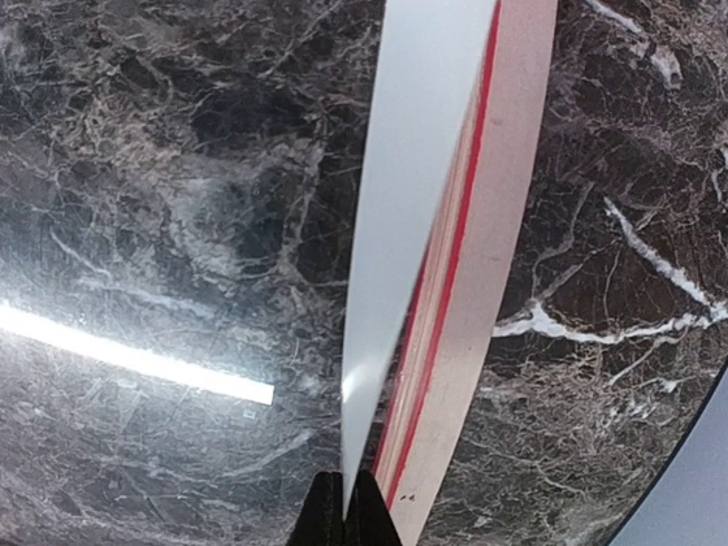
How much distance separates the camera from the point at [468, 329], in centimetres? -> Roughly 12.2 centimetres.
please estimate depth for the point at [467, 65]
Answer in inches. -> Roughly 4.3 inches.
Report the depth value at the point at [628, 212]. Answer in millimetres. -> Roughly 136 millimetres.
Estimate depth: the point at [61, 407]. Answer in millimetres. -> Roughly 139 millimetres.
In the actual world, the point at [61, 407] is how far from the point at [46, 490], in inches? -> Roughly 2.4 inches.
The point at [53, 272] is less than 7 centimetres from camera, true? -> No.
